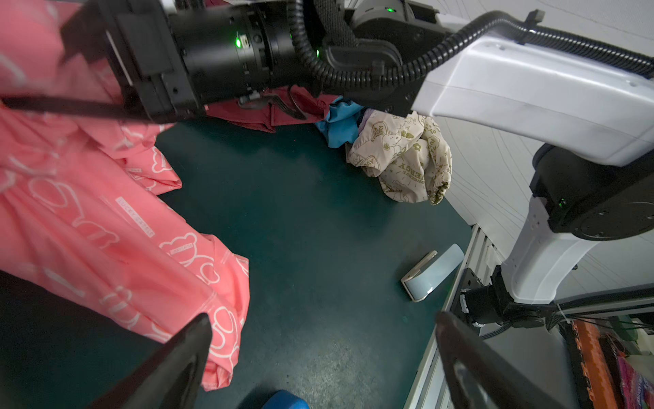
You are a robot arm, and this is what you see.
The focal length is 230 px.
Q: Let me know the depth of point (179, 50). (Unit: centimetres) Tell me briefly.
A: Point (179, 50) appears at a camera distance of 14.0 cm.
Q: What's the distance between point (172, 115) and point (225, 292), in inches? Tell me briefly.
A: Measured in 3D, the distance from point (172, 115) to point (225, 292) is 6.3 in.
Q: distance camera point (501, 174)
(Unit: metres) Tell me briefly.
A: In this image, the depth of point (501, 174) is roughly 0.605 m.
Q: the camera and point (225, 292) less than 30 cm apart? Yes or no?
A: yes
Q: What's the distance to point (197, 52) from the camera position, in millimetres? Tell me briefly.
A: In camera coordinates, point (197, 52) has a depth of 147 mm.
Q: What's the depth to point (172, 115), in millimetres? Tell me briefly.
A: Point (172, 115) sits 142 mm from the camera.
